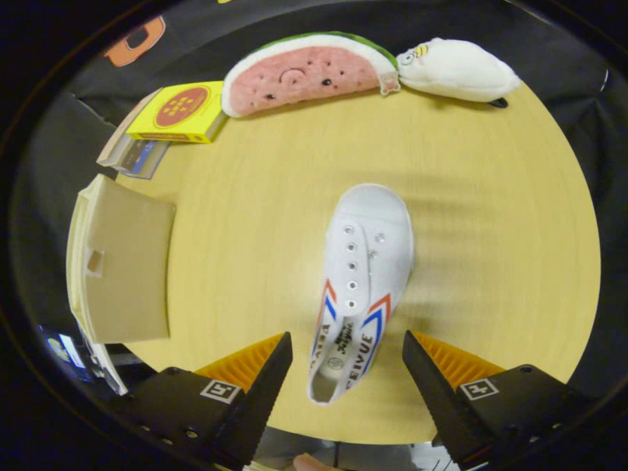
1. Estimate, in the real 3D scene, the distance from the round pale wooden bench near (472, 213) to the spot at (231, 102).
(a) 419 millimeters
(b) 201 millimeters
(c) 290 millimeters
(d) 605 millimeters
(a)
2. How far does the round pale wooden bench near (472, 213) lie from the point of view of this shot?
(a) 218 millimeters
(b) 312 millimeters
(a)
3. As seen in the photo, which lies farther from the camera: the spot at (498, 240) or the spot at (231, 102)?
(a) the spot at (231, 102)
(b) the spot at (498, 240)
(a)
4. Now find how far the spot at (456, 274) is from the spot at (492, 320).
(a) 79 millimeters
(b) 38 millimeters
(a)
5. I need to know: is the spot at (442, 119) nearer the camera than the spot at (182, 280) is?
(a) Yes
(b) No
(a)
